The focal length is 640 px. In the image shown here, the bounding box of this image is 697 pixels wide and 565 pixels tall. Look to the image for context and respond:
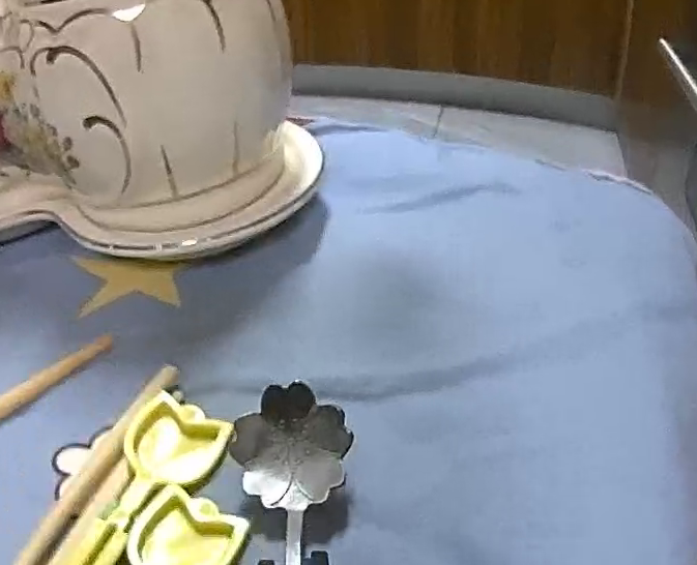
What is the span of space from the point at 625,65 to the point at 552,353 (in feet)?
4.738

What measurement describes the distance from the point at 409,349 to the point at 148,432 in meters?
0.077

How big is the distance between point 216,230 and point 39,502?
0.098 metres

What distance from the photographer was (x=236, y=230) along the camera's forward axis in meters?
0.200

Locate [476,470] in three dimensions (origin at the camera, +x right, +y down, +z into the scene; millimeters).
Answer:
(32, 45, 150)

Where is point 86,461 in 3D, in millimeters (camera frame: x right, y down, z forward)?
(-69, 45, 154)

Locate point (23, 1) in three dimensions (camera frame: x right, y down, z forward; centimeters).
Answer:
(-9.1, -8.8, 15.8)

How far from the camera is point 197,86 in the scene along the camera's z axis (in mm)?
173

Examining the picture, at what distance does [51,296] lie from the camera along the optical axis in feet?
0.695

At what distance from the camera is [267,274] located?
8.44 inches

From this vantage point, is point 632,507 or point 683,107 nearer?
point 632,507

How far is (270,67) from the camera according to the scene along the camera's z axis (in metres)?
0.190

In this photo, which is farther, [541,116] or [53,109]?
[541,116]

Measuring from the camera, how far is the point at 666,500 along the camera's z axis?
14.1 cm

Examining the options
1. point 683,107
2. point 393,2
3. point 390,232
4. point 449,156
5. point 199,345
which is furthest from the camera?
point 393,2

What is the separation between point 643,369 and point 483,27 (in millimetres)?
1430

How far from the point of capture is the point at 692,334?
0.195 metres

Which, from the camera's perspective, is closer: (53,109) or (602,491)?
(602,491)

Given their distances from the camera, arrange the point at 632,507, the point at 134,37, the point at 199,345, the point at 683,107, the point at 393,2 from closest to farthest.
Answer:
the point at 632,507
the point at 134,37
the point at 199,345
the point at 683,107
the point at 393,2

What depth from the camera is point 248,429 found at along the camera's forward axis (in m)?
0.136

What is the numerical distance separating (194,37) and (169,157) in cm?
3.8

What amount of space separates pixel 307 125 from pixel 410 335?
134 mm

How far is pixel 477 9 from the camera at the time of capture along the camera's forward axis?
1406 millimetres
